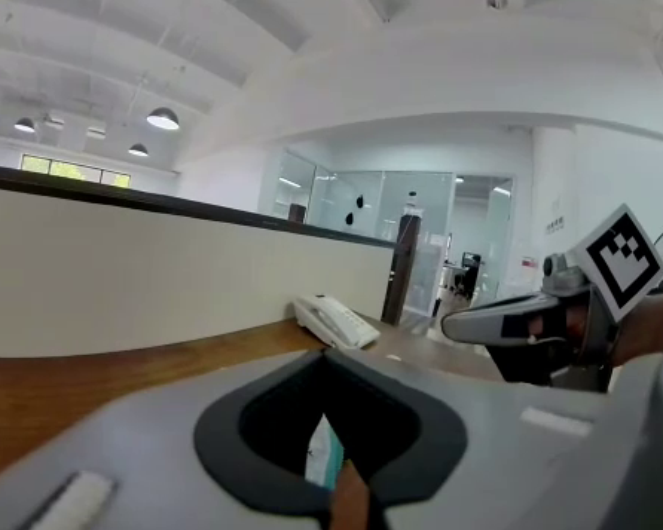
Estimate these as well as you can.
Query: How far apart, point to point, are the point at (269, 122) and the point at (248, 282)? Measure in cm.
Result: 322.7
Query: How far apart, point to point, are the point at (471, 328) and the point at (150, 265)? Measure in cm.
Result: 45.7
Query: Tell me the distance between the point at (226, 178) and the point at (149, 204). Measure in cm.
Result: 388.1
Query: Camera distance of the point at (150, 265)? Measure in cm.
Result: 32.3
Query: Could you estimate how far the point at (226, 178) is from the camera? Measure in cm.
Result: 355.9
